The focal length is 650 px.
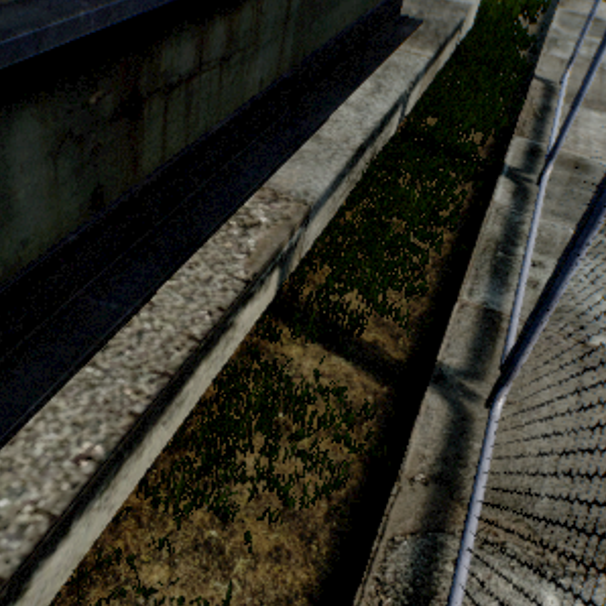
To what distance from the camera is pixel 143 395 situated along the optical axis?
10.4 ft

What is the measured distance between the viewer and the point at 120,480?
3.07 meters

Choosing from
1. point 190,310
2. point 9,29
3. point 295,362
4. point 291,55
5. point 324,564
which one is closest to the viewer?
point 9,29

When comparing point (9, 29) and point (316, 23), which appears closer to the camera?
point (9, 29)

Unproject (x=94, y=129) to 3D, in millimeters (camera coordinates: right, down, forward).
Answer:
(-1082, -864, 3402)

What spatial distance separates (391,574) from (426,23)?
852 cm

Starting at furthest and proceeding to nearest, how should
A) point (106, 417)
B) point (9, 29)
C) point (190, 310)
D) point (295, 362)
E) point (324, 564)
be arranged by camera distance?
point (295, 362), point (190, 310), point (324, 564), point (106, 417), point (9, 29)

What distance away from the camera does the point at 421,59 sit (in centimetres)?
840

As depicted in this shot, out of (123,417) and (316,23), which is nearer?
(123,417)

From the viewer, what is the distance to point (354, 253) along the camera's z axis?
5.63 metres

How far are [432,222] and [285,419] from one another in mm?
3210

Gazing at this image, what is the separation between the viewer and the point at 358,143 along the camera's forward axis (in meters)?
6.09

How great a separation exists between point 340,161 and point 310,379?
212cm

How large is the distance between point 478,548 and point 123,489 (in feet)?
6.22

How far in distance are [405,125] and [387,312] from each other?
396 centimetres

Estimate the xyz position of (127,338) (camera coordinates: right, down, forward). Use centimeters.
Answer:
(-97, 21, 347)

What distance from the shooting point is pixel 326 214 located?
5.69m

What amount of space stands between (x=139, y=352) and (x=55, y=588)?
1239 millimetres

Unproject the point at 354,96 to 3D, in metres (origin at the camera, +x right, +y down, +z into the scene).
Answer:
(0.49, -2.05, 7.02)

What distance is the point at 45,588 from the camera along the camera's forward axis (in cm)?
262

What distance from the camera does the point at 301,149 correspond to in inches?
228

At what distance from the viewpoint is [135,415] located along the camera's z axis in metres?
3.04

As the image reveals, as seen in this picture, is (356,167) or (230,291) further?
(356,167)
